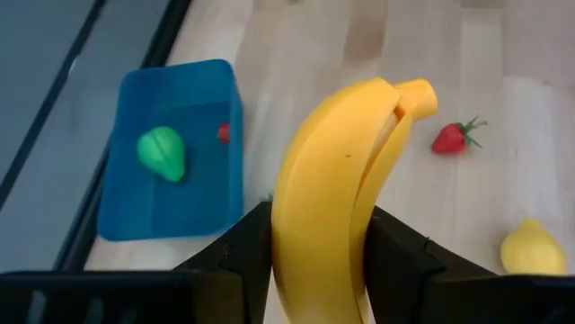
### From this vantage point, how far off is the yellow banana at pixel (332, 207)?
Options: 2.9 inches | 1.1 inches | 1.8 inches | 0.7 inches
2.9 inches

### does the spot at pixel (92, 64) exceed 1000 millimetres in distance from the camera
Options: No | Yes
Yes

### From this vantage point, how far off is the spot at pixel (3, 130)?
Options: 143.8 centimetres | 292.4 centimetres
143.8 centimetres

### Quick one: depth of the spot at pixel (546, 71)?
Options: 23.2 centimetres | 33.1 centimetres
33.1 centimetres

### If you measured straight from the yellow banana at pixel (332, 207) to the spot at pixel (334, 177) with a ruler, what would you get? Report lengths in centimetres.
0.8 centimetres

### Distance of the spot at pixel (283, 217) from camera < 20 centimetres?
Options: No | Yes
Yes

